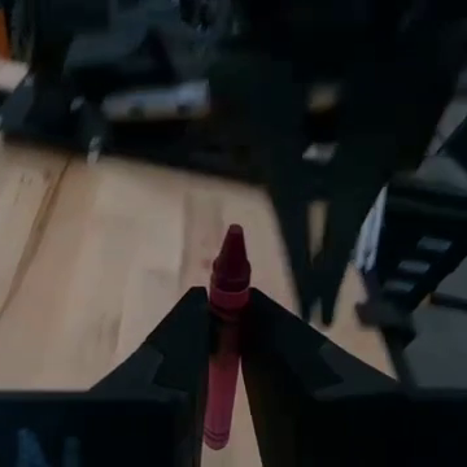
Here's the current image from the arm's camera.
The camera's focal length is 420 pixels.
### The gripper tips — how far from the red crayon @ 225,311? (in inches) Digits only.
0.7

